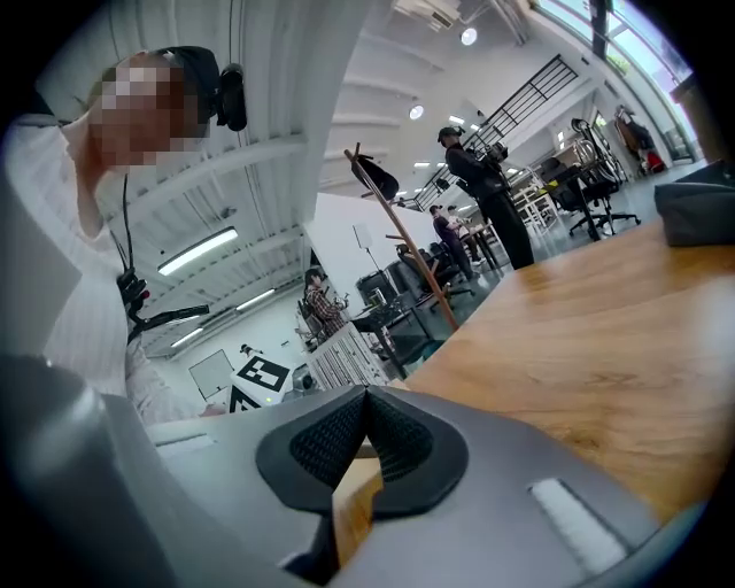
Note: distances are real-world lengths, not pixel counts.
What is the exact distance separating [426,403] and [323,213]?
11.536 feet

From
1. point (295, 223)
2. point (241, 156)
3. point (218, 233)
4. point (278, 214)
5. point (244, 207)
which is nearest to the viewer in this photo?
point (241, 156)

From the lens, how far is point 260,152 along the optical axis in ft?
4.054

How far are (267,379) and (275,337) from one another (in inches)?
181.10

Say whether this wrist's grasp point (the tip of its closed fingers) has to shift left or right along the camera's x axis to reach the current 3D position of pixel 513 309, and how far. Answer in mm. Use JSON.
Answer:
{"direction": "right", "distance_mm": 413}

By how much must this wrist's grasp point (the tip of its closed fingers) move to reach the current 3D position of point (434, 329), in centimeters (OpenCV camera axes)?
(75.4, 31.3, 175.8)

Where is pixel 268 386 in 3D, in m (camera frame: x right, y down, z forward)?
(-0.108, 0.098, 0.161)

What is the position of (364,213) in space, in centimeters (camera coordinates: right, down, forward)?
(-7.7, -179.3, 351.0)

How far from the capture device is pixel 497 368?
0.867ft

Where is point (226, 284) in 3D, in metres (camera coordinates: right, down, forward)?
(-3.217, -0.281, 3.313)

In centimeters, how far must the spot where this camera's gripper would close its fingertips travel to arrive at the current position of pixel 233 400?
15.2

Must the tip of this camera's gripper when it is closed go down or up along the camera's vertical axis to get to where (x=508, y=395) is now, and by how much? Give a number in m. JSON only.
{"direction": "down", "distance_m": 0.096}

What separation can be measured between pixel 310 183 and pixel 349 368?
2508 mm

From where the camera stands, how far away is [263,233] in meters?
2.754

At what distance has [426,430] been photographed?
0.179 ft

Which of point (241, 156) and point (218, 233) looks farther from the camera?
point (218, 233)

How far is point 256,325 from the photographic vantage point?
13.023ft

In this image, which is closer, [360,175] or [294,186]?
[360,175]

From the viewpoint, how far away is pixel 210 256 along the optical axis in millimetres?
2331

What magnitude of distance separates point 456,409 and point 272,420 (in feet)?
0.248

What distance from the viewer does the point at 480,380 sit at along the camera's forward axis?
0.265 meters

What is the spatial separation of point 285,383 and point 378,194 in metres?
0.841

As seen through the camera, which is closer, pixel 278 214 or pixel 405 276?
pixel 278 214

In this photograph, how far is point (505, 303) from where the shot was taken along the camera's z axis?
46.1cm

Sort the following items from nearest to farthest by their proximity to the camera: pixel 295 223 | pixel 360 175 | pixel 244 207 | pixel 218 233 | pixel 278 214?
pixel 360 175, pixel 218 233, pixel 244 207, pixel 278 214, pixel 295 223

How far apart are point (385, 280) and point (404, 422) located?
3.066 metres

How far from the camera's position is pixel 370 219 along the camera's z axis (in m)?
3.550
